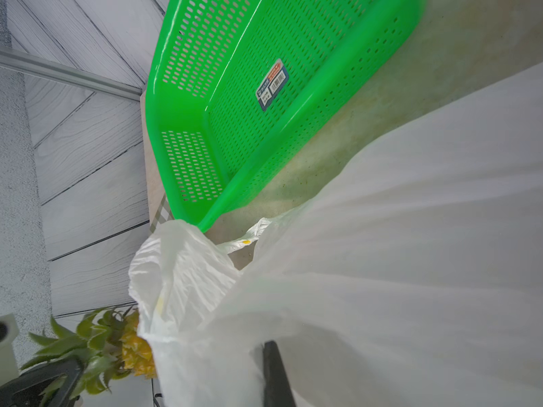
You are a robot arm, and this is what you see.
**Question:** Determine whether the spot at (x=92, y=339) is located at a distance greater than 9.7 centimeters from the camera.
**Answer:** Yes.

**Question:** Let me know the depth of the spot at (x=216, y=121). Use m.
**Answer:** The depth is 0.402 meters.

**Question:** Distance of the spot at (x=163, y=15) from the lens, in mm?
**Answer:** Maybe 450 millimeters.

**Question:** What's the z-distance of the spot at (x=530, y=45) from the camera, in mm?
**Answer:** Around 158 millimeters.

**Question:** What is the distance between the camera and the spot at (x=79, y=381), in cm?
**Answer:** About 22.9 centimeters.

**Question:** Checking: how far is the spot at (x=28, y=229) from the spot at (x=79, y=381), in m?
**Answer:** Just about 0.465 meters.

